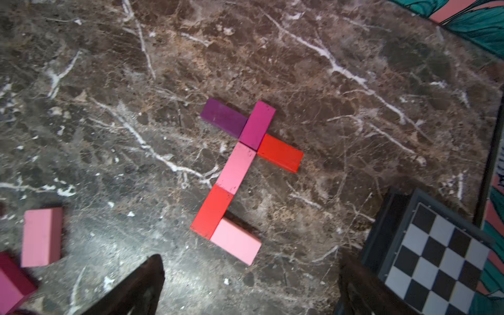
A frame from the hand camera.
the purple block near (218,114) how wide
Roughly is fine.
1 inch
Before I do anything, I need to know how wide the red block near (219,198) is. Roughly is fine.
1 inch
From end to end, how long is the purple block near (218,114)? Roughly is fine.
2 inches
